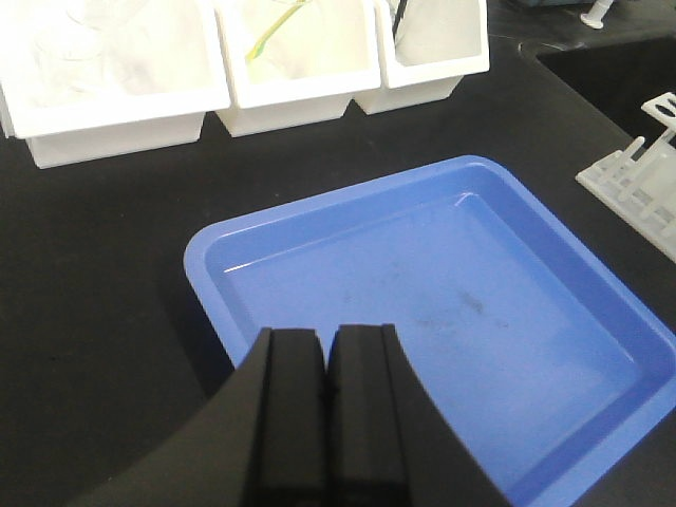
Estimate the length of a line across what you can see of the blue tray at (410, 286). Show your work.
Actual size ≈ 31.5 cm
Endpoints: (261, 211), (665, 414)
Apparent size = sqrt((665 - 261)^2 + (414 - 211)^2) = 452 px
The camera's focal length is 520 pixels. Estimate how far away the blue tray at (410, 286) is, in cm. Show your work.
Depth = focal length * actual size / apparent size = 520 * 31.5 / 452 = 36.2 cm
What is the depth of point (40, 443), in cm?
28.4
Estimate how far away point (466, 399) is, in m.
0.363
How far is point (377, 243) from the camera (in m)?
0.438
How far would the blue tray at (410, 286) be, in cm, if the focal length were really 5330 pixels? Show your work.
Depth = focal length * actual size / apparent size = 5330 * 31.5 / 452 = 371.4 cm
